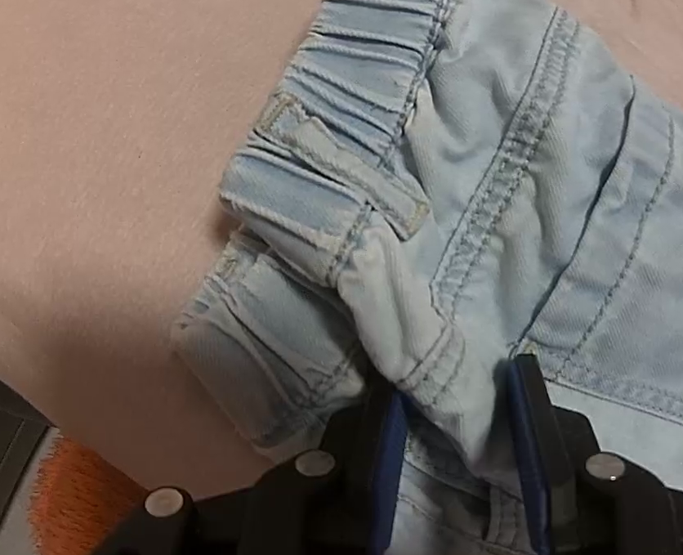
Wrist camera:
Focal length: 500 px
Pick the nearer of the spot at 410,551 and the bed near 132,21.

The spot at 410,551.

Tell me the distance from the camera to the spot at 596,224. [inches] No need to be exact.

5 inches.

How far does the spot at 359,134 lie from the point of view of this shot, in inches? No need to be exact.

4 inches.

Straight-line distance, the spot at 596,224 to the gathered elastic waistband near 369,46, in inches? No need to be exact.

3 inches.

